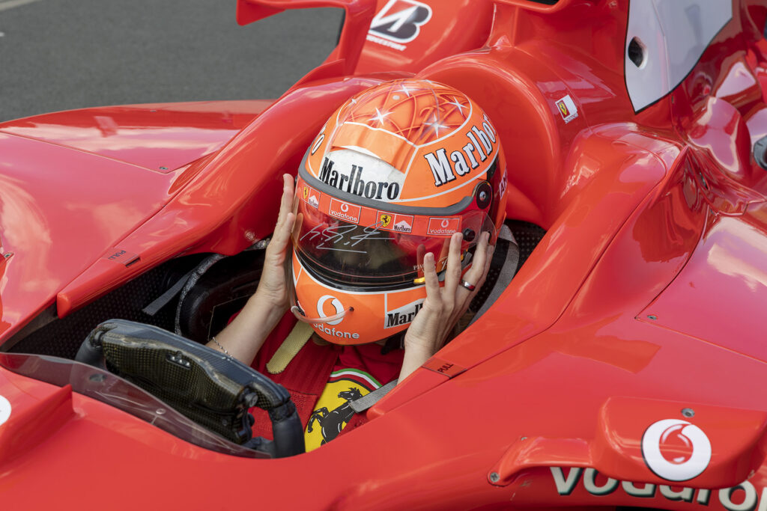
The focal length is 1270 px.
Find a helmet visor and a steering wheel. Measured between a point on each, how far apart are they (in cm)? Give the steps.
Helmet visor: pixel (376, 240), depth ~ 143.4 cm
Steering wheel: pixel (197, 381), depth ~ 127.7 cm
Gap in the image plane ~ 23.0 cm
Depth gap = 143.4 - 127.7 = 15.7 cm
Total distance = sqrt(gap in the image plane**2 + depth gap**2) = sqrt(23.0**2 + 15.7**2) = 27.8 cm
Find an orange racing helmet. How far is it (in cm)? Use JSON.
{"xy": [390, 206], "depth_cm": 142.4}
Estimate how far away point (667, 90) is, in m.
1.848
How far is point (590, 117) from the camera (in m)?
1.677
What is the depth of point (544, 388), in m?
1.327
